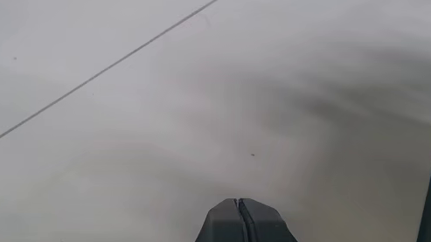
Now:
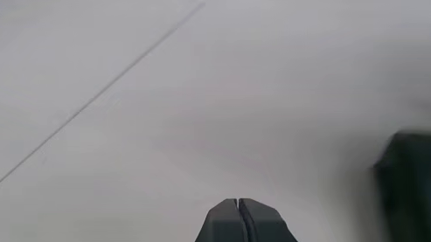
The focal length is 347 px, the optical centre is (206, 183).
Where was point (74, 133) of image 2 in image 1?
[128, 72]
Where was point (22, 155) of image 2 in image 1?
[71, 89]
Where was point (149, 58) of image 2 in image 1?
[209, 7]
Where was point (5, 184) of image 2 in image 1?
[52, 116]
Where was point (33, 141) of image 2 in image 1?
[83, 76]
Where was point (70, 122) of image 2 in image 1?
[123, 62]
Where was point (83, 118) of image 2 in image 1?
[138, 59]
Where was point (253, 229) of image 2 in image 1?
on the gripper
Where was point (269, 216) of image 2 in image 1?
on the gripper
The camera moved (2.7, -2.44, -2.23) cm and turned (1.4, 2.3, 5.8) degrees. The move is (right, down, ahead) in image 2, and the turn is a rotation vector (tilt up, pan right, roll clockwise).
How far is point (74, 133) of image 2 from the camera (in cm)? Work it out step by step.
Same point in image 1: (128, 72)
Lens distortion: small
With the camera's turn undone = (128, 72) rotated by (-1.4, -2.3, -5.8) degrees = (103, 89)
Disparity in y = 89 - 133 = -44 px
Pixels from centre = 89 - 183 = -94 px
Depth = (focal length * move down - pixels from centre * move ahead) / disparity = (347 * (-2.44) - (-94) * (-2.23)) / (-44) = (-846.68 - 209.62) / (-44) = -1056.3 / (-44) = 24.0 cm
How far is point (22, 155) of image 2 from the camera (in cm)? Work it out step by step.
Same point in image 1: (71, 89)
Lens distortion: small
With the camera's turn undone = (71, 89) rotated by (-1.4, -2.3, -5.8) degrees = (47, 111)
Disparity in y = 111 - 155 = -44 px
Pixels from centre = 111 - 183 = -72 px
Depth = (focal length * move down - pixels from centre * move ahead) / disparity = (347 * (-2.44) - (-72) * (-2.23)) / (-44) = (-846.68 - 160.56) / (-44) = -1007.24 / (-44) = 22.9 cm
